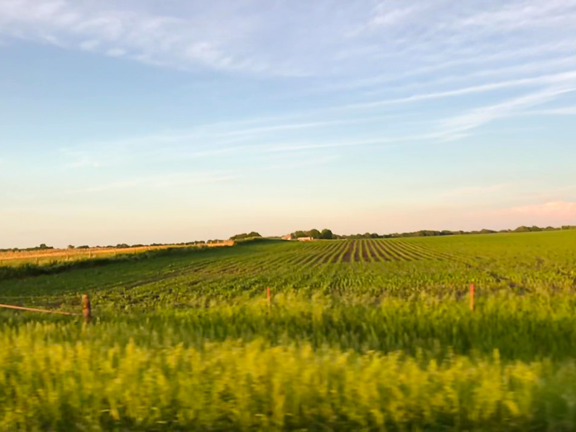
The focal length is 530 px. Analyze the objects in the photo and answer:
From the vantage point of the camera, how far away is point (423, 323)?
11.8 m

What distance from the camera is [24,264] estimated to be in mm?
44454

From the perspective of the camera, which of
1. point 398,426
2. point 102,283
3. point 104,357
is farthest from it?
point 102,283

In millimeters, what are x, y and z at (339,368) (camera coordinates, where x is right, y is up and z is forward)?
(605, -1796, 6271)

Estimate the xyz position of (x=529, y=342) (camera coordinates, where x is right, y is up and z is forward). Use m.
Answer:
(4.68, -2.47, 10.31)

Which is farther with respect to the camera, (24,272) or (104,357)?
(24,272)

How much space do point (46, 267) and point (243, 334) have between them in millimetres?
40662

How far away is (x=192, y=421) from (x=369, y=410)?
76.2 inches

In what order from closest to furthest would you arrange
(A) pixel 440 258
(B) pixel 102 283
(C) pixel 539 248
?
1. (B) pixel 102 283
2. (A) pixel 440 258
3. (C) pixel 539 248

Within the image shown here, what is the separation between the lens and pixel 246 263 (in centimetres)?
5232

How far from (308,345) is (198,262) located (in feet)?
165

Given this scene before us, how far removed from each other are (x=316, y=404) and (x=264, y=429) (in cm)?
65

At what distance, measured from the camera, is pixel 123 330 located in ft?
31.8

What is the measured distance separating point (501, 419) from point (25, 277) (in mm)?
44509

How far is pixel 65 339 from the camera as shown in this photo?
9141mm

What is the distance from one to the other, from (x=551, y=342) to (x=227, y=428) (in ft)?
24.4

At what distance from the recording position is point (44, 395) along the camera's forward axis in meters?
6.58

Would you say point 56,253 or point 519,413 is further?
point 56,253

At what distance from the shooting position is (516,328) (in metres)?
11.5

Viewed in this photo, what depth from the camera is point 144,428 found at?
586 centimetres

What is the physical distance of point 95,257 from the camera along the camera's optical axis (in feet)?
184

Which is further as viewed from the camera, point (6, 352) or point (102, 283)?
point (102, 283)

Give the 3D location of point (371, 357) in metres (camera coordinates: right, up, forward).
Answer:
(1.21, -2.05, 7.66)
